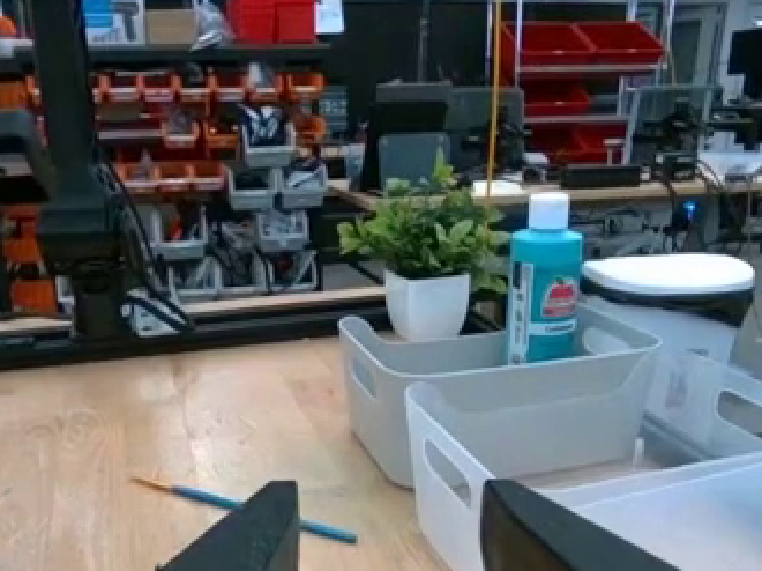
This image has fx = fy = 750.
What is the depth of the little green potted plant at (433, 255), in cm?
73.9
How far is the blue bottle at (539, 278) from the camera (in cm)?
51.5
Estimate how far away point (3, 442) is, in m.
0.567
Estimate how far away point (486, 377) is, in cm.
44.0
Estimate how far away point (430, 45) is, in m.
4.947
